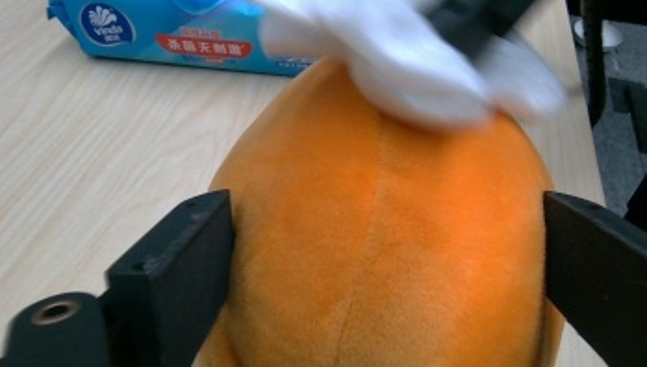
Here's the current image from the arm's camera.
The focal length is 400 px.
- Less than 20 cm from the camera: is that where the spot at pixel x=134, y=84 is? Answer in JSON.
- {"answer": false}
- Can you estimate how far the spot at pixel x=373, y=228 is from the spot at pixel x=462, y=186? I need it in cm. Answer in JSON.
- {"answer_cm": 1.9}
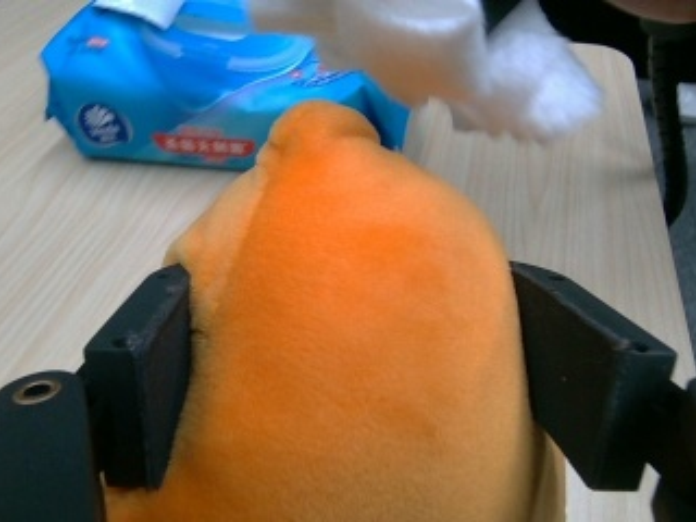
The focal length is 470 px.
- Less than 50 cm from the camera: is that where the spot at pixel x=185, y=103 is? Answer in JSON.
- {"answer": true}
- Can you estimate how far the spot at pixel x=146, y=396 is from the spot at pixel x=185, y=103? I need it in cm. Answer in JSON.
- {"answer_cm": 21.7}
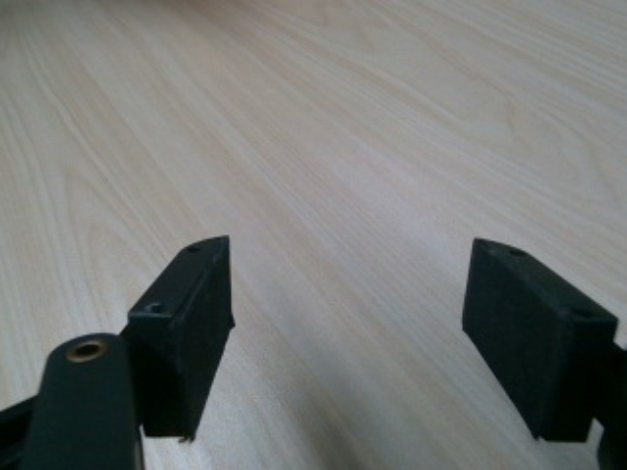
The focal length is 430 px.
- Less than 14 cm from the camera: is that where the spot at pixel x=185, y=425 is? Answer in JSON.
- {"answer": true}
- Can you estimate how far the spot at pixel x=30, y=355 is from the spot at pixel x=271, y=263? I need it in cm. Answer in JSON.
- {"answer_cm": 9.1}
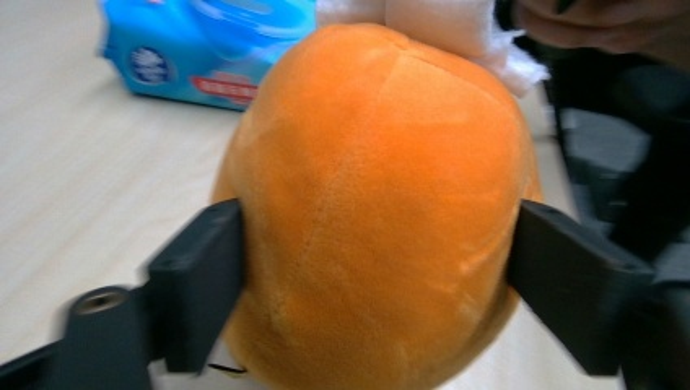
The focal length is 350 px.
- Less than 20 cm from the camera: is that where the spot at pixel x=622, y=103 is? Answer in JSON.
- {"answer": false}
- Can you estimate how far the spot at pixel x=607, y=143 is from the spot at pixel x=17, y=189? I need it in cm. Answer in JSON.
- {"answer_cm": 177.3}
